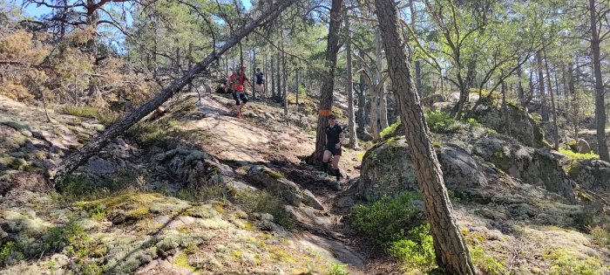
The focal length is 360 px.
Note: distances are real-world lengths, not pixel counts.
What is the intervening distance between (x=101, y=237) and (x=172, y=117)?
8596 millimetres

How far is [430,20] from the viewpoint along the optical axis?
672 inches

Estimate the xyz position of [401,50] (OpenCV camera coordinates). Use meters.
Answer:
(1.15, -1.04, 4.30)

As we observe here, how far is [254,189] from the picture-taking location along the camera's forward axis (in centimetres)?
696

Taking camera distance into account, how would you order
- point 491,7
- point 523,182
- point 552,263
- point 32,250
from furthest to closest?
point 491,7
point 523,182
point 552,263
point 32,250

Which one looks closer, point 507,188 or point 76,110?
point 507,188

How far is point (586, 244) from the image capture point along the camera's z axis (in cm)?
530

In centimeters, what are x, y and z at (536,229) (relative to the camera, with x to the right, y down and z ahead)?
(383, 152, 598)

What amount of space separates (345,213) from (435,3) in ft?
27.6

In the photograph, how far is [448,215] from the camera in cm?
417

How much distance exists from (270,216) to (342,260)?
127cm

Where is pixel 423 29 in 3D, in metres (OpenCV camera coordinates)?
(5.69, -5.21, 17.38)

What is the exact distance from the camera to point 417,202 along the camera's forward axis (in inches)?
265

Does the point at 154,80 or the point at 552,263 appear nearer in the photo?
the point at 552,263

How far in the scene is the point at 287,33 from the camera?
35.4ft

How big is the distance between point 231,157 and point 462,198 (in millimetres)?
5495

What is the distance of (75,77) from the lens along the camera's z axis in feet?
23.0

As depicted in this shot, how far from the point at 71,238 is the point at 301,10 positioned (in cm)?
759

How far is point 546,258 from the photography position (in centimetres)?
482

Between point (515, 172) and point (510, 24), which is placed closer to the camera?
point (515, 172)

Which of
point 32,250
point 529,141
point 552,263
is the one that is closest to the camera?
point 32,250

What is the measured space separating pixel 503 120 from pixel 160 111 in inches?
585

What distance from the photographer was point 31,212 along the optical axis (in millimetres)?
4645
